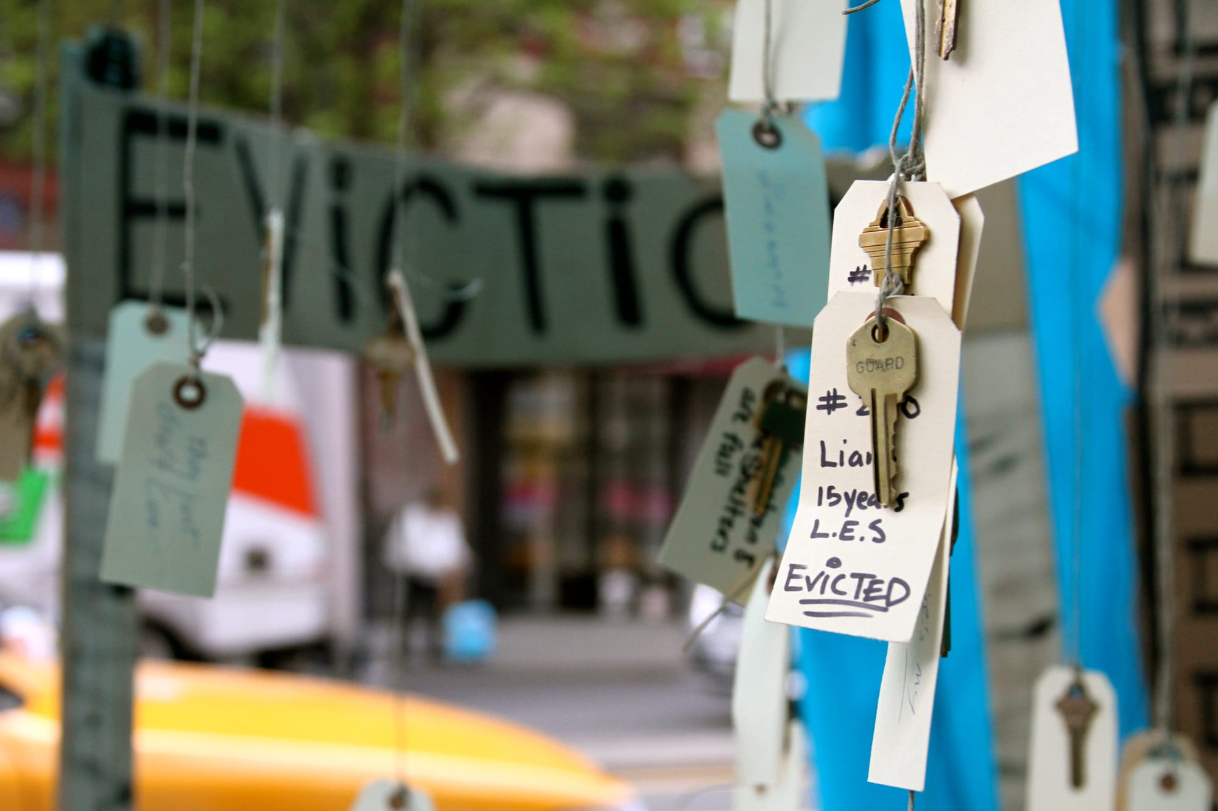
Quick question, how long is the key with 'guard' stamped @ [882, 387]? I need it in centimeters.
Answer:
5.9 cm end to end.
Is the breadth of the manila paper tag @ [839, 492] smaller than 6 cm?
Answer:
Yes.
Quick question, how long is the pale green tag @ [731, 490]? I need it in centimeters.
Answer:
I make the pale green tag @ [731, 490] about 9.3 cm.
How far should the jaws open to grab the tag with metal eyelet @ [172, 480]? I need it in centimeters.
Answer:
I'd put it at 4.6 cm.
